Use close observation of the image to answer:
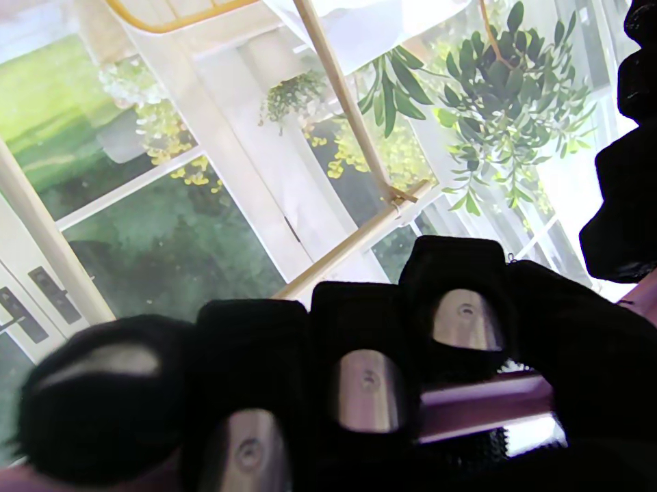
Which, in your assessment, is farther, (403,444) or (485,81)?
(485,81)

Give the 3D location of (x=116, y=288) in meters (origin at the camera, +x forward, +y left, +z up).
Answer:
(0.483, 0.266, -0.053)

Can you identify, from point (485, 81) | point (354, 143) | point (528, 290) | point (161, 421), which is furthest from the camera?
point (485, 81)

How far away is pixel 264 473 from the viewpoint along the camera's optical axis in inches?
2.46

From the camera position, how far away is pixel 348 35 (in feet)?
1.852

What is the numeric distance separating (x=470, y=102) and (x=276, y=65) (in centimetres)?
33.8

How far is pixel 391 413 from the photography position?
0.237 feet

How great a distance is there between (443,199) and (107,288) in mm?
508

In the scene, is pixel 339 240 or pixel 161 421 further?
pixel 339 240

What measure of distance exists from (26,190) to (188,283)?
0.879 feet

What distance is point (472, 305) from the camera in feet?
0.288

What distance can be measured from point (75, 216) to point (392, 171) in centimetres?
43.4

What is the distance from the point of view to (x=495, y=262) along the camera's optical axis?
0.096 metres

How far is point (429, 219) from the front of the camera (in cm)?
60.8

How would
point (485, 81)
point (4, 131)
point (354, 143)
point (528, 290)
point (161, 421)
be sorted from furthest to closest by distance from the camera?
point (485, 81) > point (354, 143) > point (4, 131) > point (528, 290) > point (161, 421)

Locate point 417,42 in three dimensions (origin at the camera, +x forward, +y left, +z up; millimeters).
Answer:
(601, -146, 332)

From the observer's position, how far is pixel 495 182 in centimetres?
65.7

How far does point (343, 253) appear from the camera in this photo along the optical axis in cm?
35.6

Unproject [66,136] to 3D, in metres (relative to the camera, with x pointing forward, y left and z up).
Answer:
(0.454, 0.308, 0.130)

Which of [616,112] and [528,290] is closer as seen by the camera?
[528,290]

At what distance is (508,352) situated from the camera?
8.6cm

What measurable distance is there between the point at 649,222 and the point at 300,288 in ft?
0.852

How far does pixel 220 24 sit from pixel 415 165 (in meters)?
0.346
